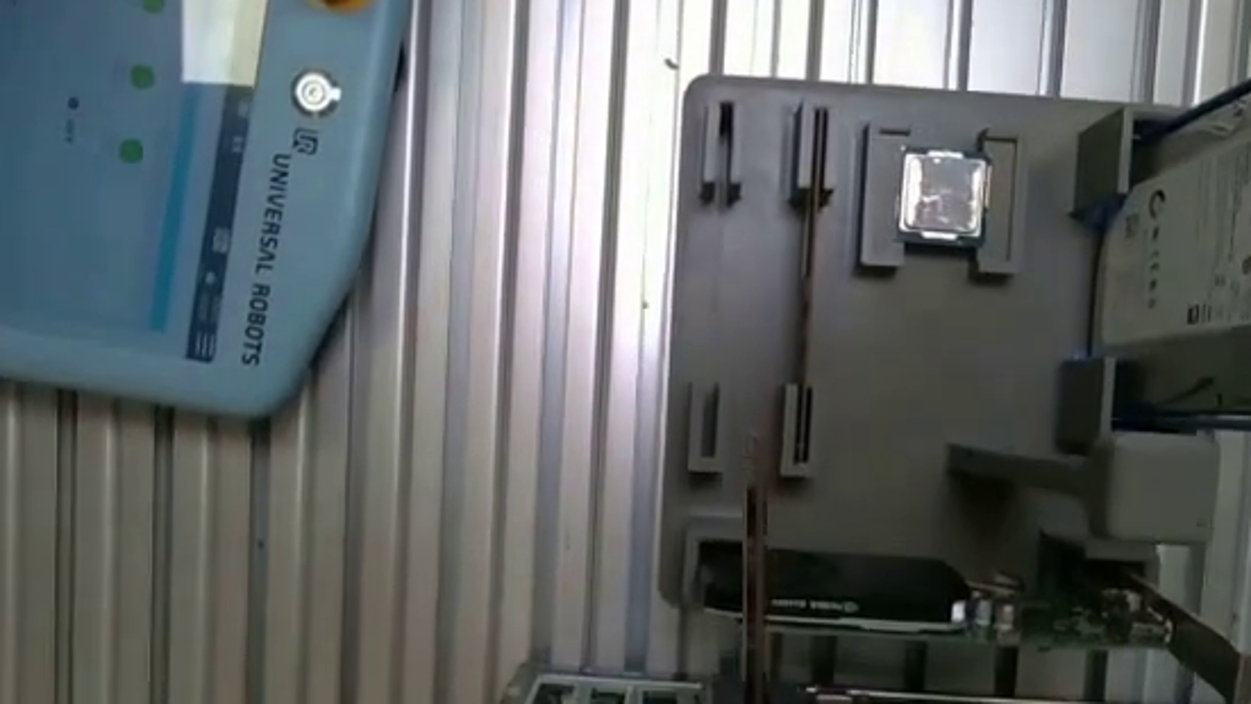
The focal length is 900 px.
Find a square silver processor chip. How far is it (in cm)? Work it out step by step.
Location: (943, 182)
Edge pixels: (938, 242), (947, 150)
Size in the image = sqrt((947 - 938)^2 + (242 - 150)^2) = 92 px
Actual size ≈ 3.6 cm
Depth = focal length * actual size / size in the image = 900 * 3.6 / 92 = 35.2 cm
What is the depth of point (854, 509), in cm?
36.9
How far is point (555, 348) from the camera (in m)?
0.37
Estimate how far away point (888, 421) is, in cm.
36.7
